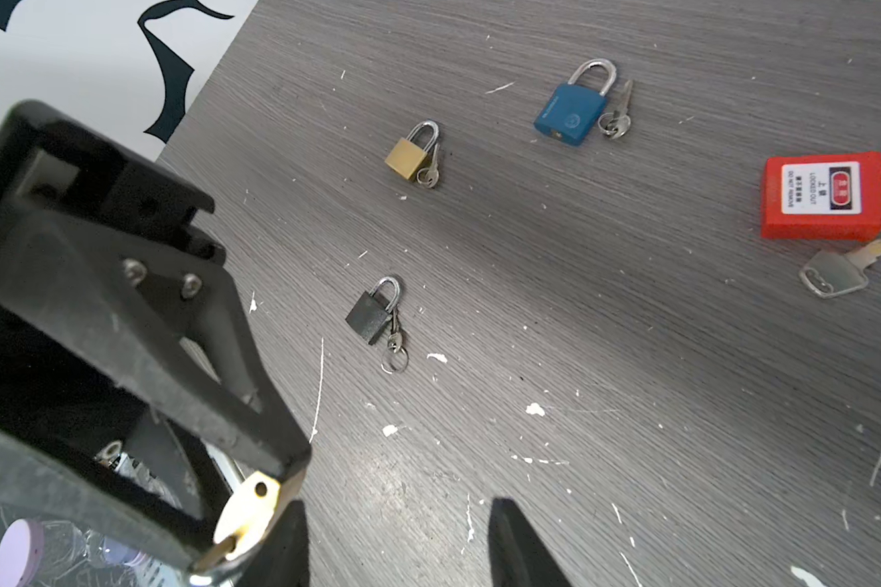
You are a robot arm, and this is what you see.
Question: If a loop walks image rows from top to bottom, which of the blue padlock at (573, 108) or the key at (834, 274) does it hit first?
Answer: The blue padlock.

Question: Towing the brass padlock at (409, 158) and the key at (834, 274) away from the lens together, is the key at (834, 274) the trailing one?
Answer: Yes.

Question: If the camera image were flipped horizontally, on which side of the blue padlock at (573, 108) would the brass padlock at (409, 158) appear, left or right?
Answer: Right.

Question: Does the brass padlock at (409, 158) sit sideways between the blue padlock at (573, 108) and the image's left edge?
Answer: Yes.

Question: Rebuilding this photo as paper cutout layers, should the brass padlock at (409, 158) be placed in front of the key at (834, 274)?
Answer: No.

Question: If the photo is rotated 90 degrees clockwise, which ends up farther left: the brass padlock at (409, 158) or the key at (834, 274)?
Answer: The key.

